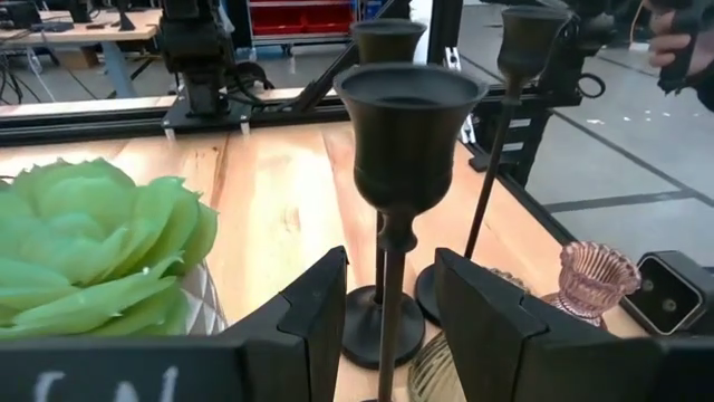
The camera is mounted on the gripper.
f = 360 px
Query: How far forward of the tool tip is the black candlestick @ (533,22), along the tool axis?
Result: 8.6 cm
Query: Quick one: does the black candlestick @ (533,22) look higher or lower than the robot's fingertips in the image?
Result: Higher
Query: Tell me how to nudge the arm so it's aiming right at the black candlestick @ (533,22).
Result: Right: 6.9 cm, then up: 7.8 cm
